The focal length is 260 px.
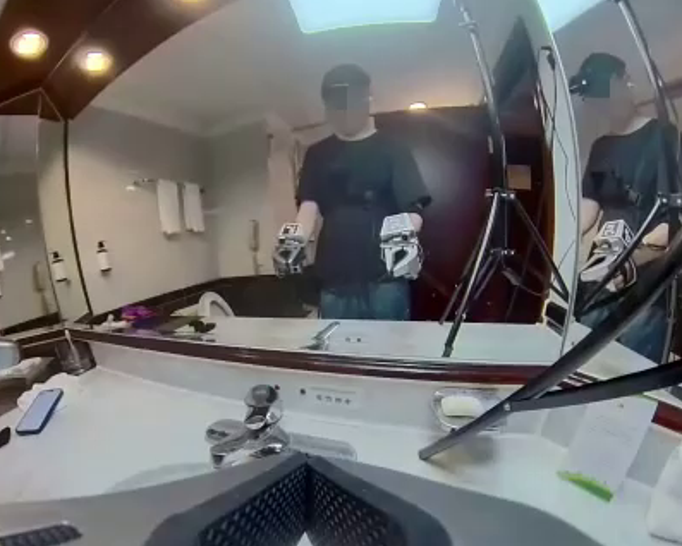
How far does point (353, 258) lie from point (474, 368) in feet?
2.447

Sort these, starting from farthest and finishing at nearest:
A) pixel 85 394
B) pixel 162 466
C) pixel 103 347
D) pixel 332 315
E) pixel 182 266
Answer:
pixel 182 266 > pixel 332 315 > pixel 103 347 > pixel 85 394 > pixel 162 466

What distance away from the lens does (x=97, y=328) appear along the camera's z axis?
1.962 ft

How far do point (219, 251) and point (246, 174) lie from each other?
25.83 inches

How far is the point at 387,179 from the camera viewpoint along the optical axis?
3.239 feet

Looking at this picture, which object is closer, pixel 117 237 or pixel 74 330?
pixel 74 330

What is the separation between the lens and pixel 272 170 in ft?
6.289

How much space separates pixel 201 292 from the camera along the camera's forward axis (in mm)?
1744

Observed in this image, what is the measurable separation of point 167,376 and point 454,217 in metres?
1.791

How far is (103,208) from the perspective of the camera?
1.098m

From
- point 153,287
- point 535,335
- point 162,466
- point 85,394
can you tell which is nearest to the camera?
point 162,466

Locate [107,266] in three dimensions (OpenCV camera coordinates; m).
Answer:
(-1.237, -0.080, 1.079)

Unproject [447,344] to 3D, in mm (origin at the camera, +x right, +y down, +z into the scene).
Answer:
(209, 133, 479)

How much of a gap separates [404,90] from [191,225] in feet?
5.803

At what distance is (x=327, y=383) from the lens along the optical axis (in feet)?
1.345

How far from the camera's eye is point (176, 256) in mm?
1587

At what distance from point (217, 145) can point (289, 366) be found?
211.2cm

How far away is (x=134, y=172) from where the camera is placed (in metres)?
1.292

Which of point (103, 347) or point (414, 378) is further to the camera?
point (103, 347)

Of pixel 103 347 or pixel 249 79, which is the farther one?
pixel 249 79

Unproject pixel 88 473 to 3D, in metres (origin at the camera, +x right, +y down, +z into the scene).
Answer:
(-0.413, 0.315, 0.227)

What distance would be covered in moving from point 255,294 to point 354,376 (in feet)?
5.871

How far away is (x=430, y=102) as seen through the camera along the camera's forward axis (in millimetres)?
1691
